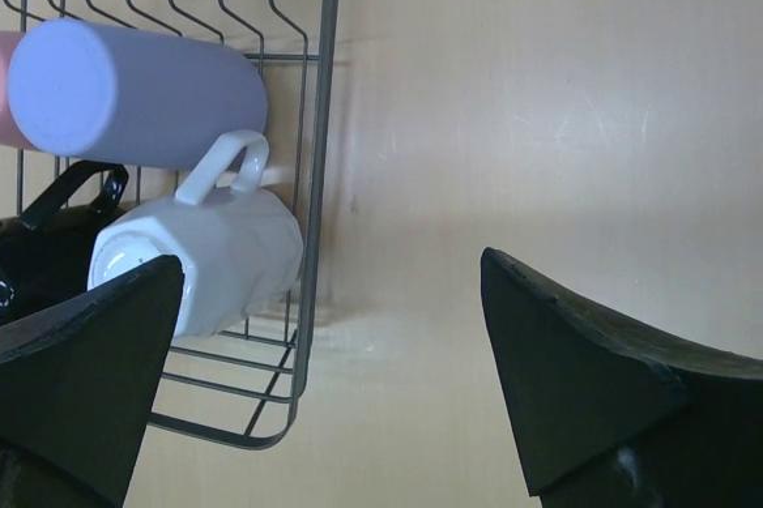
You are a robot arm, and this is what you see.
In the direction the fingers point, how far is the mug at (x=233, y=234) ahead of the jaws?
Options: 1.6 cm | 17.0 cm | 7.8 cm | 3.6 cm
7.8 cm
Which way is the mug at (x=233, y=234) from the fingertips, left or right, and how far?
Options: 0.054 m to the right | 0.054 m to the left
0.054 m to the left
